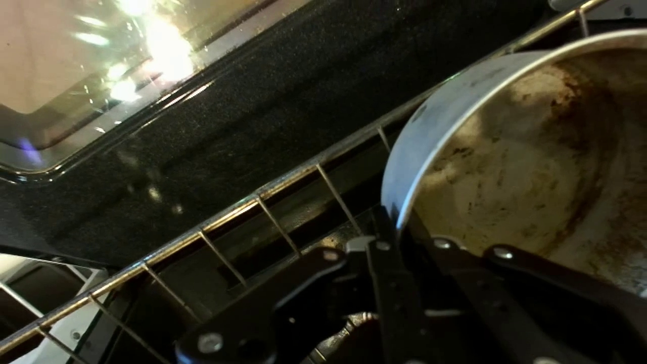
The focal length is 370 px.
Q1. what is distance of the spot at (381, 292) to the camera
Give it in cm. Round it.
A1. 10

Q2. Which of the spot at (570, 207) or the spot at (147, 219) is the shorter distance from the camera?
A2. spot at (570, 207)

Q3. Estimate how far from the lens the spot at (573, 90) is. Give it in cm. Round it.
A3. 18

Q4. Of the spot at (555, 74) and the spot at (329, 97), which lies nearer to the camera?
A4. spot at (555, 74)

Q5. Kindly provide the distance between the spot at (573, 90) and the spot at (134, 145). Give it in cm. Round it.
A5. 32

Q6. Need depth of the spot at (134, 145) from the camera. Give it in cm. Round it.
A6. 32

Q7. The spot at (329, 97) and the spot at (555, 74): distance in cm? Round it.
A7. 22

